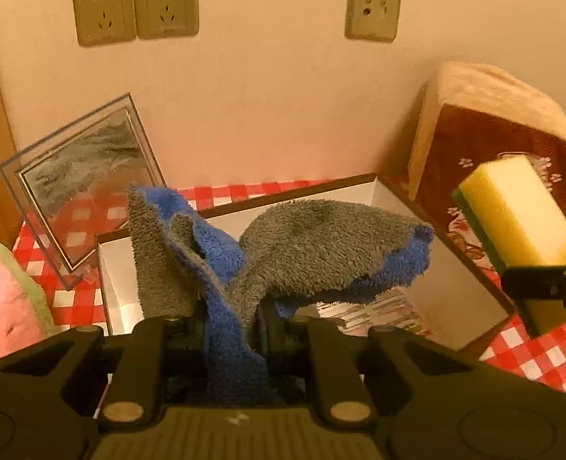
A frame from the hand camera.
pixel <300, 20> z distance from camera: 19.2 inches
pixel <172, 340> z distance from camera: 3.7 inches
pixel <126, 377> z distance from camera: 2.7 inches
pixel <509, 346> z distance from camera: 16.6 inches
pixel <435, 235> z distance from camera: 16.0 inches
